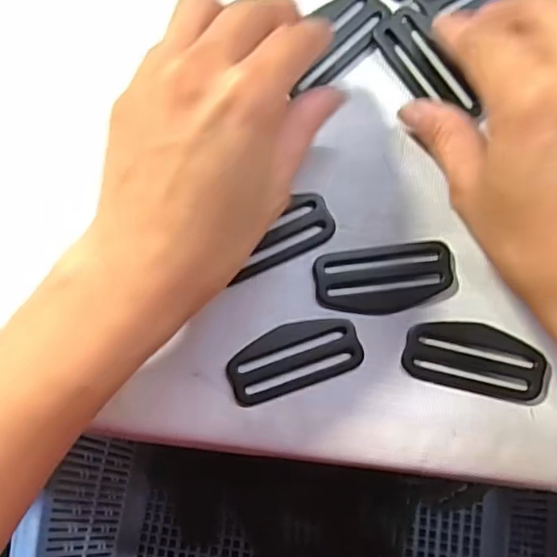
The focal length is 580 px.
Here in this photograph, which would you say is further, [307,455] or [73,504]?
[73,504]

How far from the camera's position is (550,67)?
210mm

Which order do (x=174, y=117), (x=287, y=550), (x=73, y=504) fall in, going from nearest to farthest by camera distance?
1. (x=174, y=117)
2. (x=73, y=504)
3. (x=287, y=550)

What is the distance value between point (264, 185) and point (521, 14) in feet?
0.375

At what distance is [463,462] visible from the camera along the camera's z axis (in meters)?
0.256

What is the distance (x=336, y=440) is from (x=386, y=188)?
116mm

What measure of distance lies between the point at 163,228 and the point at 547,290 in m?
0.132

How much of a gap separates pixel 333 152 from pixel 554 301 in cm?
11.5

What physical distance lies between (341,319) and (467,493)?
0.803 feet

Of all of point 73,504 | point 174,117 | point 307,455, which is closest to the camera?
point 174,117

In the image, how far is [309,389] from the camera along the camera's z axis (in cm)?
25.9

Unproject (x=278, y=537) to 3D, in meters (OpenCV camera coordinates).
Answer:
(-0.001, 0.192, 0.412)

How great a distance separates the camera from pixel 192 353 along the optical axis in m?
0.256

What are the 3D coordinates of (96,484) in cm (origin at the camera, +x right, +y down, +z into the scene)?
(-12.6, 14.3, 37.7)

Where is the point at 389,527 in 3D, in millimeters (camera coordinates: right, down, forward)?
(81, 185, 421)

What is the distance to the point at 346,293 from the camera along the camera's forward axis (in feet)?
0.868

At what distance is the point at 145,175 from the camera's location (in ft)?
0.645

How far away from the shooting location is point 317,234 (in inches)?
10.63

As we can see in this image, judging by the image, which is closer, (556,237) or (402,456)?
(556,237)

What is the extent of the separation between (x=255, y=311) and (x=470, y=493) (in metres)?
0.266

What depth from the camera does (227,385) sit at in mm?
255

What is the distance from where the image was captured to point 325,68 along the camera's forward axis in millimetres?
286

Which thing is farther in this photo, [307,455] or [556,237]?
[307,455]
